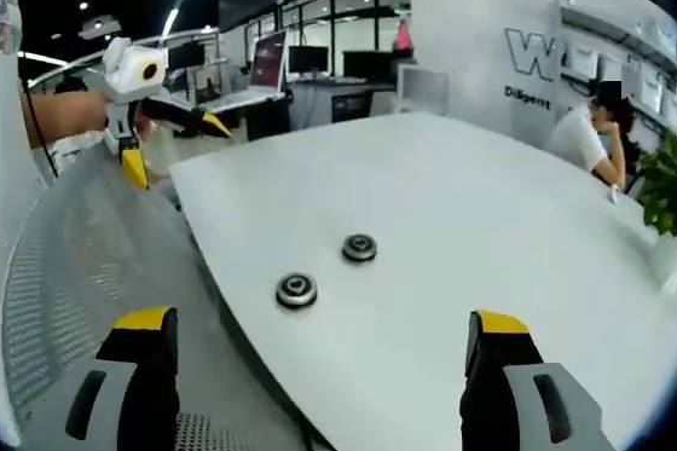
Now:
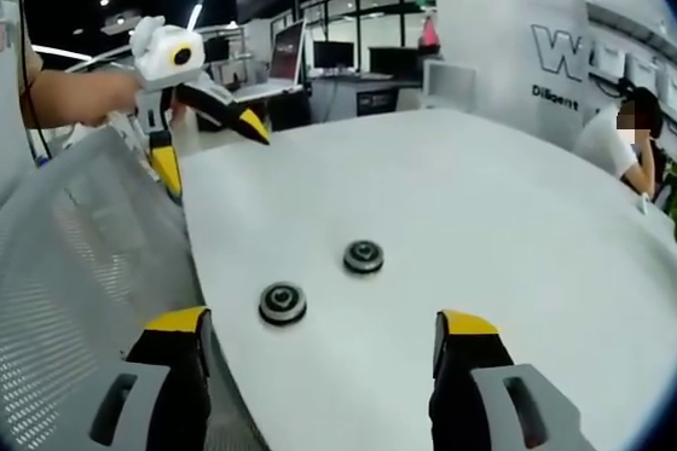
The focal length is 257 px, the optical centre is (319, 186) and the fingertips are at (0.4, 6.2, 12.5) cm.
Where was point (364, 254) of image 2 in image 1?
[360, 245]
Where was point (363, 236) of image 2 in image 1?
[358, 231]
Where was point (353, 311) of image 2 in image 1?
[357, 295]
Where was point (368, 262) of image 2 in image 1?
[363, 252]
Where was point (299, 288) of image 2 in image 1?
[310, 277]
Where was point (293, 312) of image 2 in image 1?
[306, 298]
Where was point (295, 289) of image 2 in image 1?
[307, 278]
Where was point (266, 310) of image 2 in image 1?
[283, 296]
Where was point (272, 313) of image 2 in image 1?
[289, 299]
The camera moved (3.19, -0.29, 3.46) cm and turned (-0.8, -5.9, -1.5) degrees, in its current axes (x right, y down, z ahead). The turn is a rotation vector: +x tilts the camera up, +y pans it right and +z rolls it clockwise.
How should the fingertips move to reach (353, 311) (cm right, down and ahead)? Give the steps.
Match in image 1: (357, 295)
Lens distortion: small
Corrected for the turn = (357, 295) rotated by (0.8, 5.9, 1.5) degrees = (381, 294)
Shift in x = 381 − 353 = 28 px
Pixels from centre = 381 − 319 = 62 px
Depth = (focal length × move right − pixels from centre × move ahead) / shift = (257 × 3.19 − 62 × 3.46) / 28 = (819.83 − 214.52) / 28 = 605.31 / 28 = 21.6 cm
Right of the camera ≈ 3.2 cm
Down from the camera ≈ 11.6 cm
Offset = (right, down, depth) − fingertips = (3.2, 11.6, 21.6) − (0.4, 6.2, 12.5) = (2.8, 5.4, 9.1) cm
Would closing now pinch that exact spot? no
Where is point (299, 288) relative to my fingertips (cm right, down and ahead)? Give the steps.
Match in image 1: (310, 277)
Lens distortion: small
Corrected for the turn = (310, 277) rotated by (0.8, 5.9, 1.5) degrees = (334, 273)
Shift in x = 334 − 299 = 35 px
Pixels from centre = 334 − 319 = 15 px
Depth = (focal length × move right − pixels from centre × move ahead) / shift = (257 × 3.19 − 15 × 3.46) / 35 = (819.83 − 51.9) / 35 = 767.93 / 35 = 21.9 cm
Right of the camera ≈ -1.8 cm
Down from the camera ≈ 9.3 cm
Offset = (right, down, depth) − fingertips = (-1.8, 9.3, 21.9) − (0.4, 6.2, 12.5) = (-2.2, 3.1, 9.4) cm
Would closing now pinch that exact spot? no
